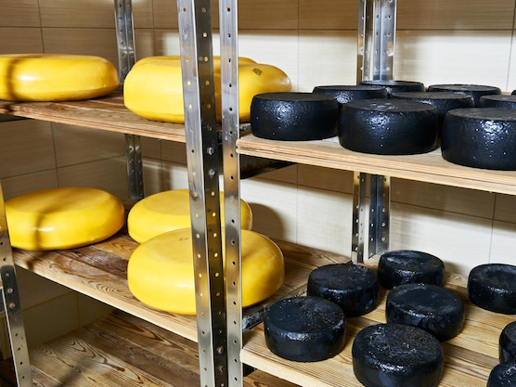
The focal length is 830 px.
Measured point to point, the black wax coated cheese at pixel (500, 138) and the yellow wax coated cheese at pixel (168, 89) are 69 centimeters apart.
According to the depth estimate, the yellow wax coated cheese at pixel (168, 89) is 165 centimeters from the camera.
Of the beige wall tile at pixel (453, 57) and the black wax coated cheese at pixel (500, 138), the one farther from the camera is the beige wall tile.
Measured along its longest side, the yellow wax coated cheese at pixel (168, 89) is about 33 centimeters.
